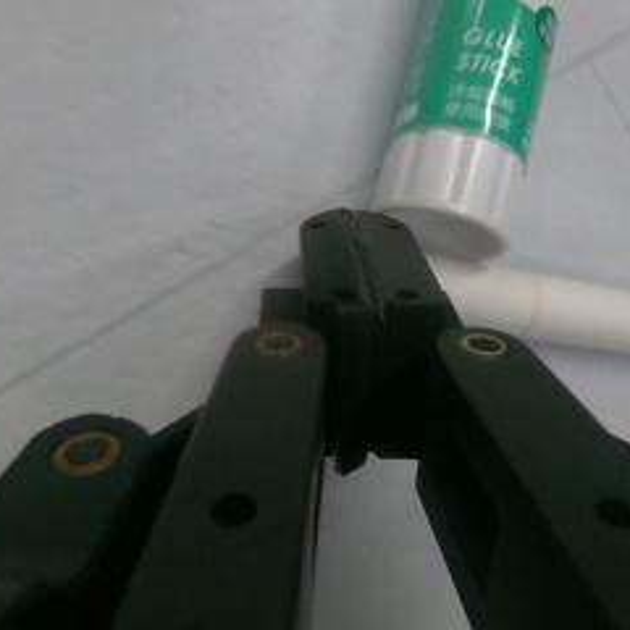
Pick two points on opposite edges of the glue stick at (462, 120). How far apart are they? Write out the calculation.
Actual size ≈ 2.4 cm
Edge pixels: (401, 106), (528, 137)
Size in pixels = √((528 - 401)² + (137 - 106)²) = 131 px
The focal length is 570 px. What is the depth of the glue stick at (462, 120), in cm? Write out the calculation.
Distance = focal length × actual size / size in pixels = 570 × 2.4 / 131 = 10.4 cm
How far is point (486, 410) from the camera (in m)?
0.063
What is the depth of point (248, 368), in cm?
6.8
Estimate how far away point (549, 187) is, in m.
0.122
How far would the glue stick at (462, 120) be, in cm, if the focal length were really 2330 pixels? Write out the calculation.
Distance = focal length × actual size / size in pixels = 2330 × 2.4 / 131 = 42.7 cm
